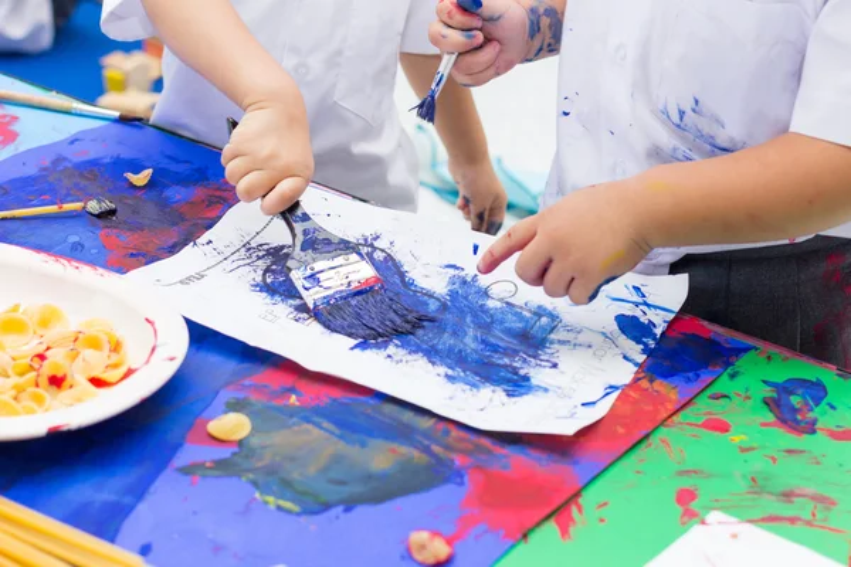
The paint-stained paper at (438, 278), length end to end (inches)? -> 11.0
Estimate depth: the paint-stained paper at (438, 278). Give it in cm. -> 79.3
